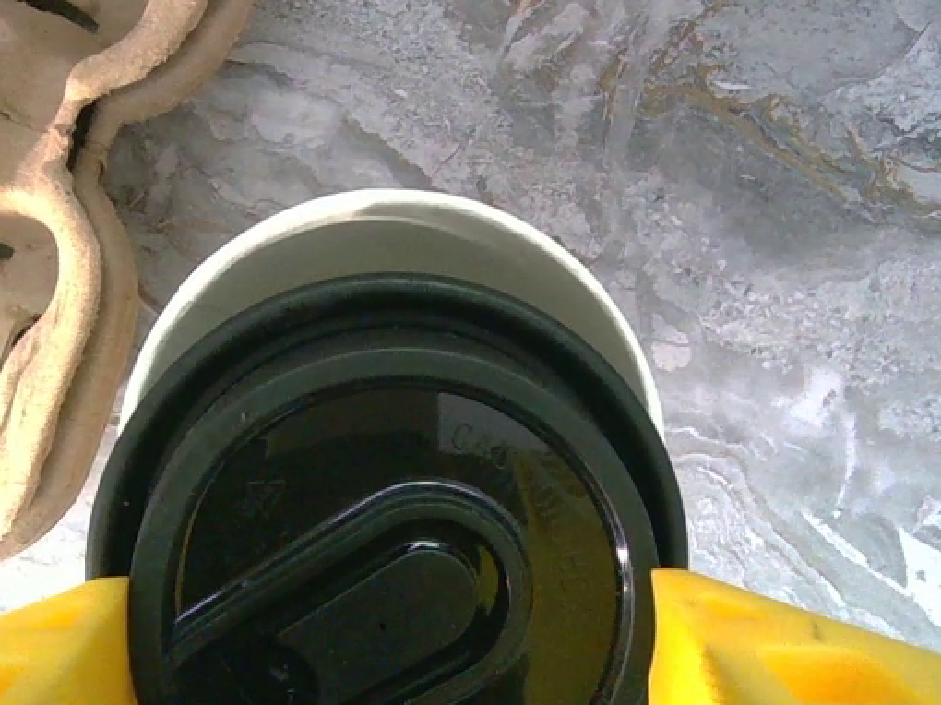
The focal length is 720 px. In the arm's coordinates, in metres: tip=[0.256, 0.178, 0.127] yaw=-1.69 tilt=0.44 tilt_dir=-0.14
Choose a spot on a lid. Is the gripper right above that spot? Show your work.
Lid: at (393, 554)
Spot straight below the gripper: (390, 616)
Gap right in the picture ~ 0.000 m
Gap up in the picture ~ 0.008 m
Picture right, in the arm's axes = (cos(yaw), sin(yaw)) = (cos(-1.69), sin(-1.69)) = (-0.119, -0.993)
Picture up, in the arm's axes = (-sin(yaw), cos(yaw)) = (0.993, -0.119)
Move = gap right * picture right + gap up * picture up = 0.000 * (-0.119, -0.993) + 0.008 * (0.993, -0.119) = (0.008, -0.001) m
Target = tip + move = (0.256, 0.178) + (0.008, -0.001) = (0.264, 0.177) m
Distance to move = sqrt(0.008**2 + (-0.001)**2) = 0.008 m
Lined up (within 0.02 m)? 0.008 < 0.02, so yes
